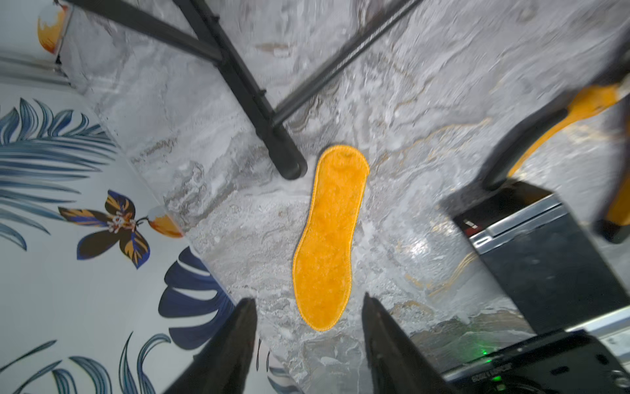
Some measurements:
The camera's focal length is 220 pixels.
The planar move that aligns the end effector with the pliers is 19 cm right and 3 cm up.
